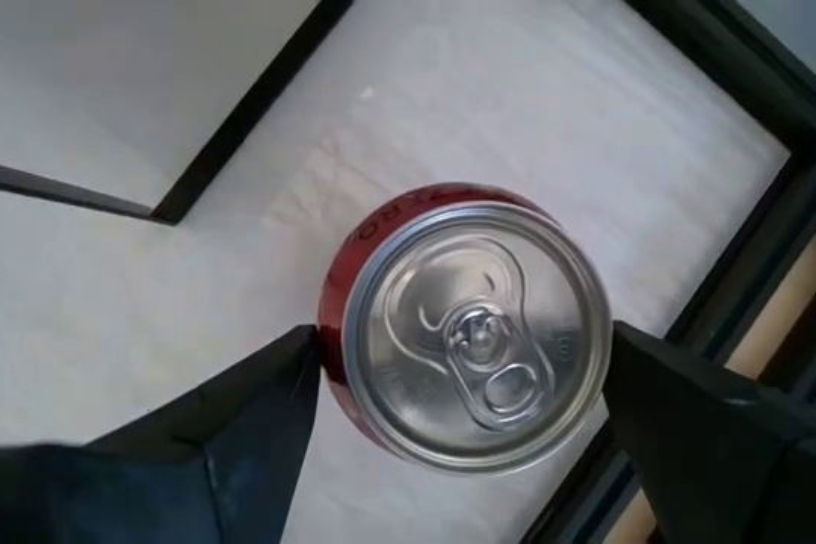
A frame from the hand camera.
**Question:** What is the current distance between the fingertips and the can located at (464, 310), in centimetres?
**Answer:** 1.7 centimetres.

